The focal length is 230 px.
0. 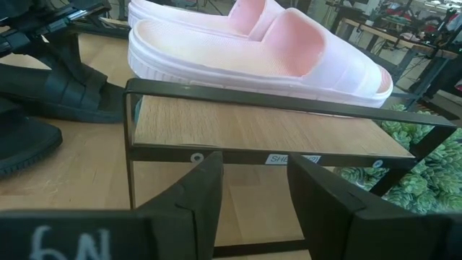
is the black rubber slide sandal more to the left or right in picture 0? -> Left.
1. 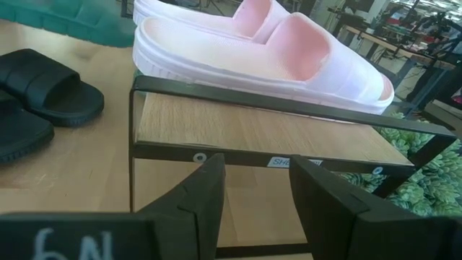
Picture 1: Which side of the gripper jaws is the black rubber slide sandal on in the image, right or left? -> Left.
